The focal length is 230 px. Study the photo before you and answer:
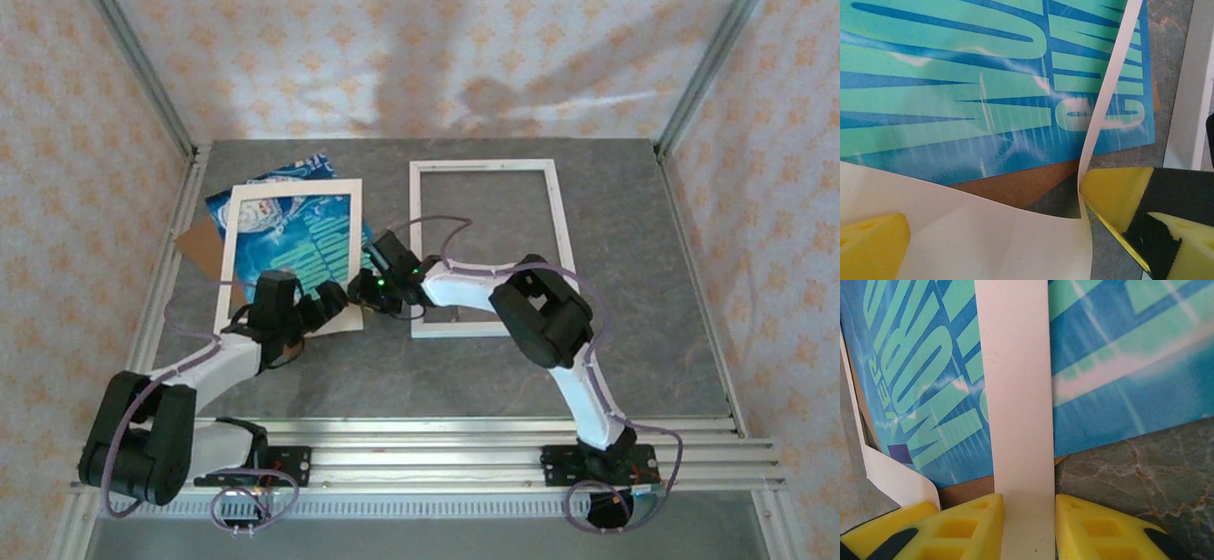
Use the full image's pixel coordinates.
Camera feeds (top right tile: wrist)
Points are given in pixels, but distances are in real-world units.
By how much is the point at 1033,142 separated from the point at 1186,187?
7.5 cm

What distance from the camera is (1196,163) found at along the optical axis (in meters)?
0.21

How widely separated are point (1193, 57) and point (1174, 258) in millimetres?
249

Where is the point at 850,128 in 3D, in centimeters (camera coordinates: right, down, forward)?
(-6.4, -0.5, 8.4)

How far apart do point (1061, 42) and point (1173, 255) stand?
0.407 ft

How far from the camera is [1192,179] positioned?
9.9 cm

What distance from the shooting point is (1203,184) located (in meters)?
0.10

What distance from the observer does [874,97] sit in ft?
0.29

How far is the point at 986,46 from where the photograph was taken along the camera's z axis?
115 millimetres

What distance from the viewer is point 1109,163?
0.575 ft

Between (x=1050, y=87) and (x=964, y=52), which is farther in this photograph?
(x=1050, y=87)

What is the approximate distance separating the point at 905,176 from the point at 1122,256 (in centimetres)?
17.8

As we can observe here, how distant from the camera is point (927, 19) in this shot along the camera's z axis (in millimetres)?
100

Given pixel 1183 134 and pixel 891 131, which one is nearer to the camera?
pixel 891 131

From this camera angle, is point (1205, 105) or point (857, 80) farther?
point (1205, 105)

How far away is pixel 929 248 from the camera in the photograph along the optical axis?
0.10 metres

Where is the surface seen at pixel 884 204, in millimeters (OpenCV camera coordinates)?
(-55, 26, 90)
